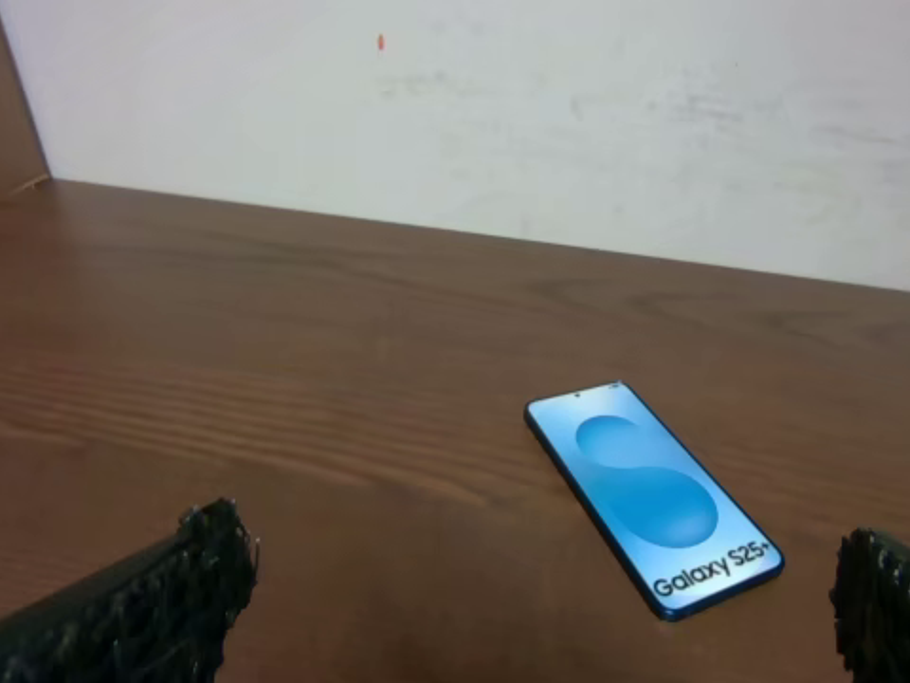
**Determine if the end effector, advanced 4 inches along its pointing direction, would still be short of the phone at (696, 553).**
yes

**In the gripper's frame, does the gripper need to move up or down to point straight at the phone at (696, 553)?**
down

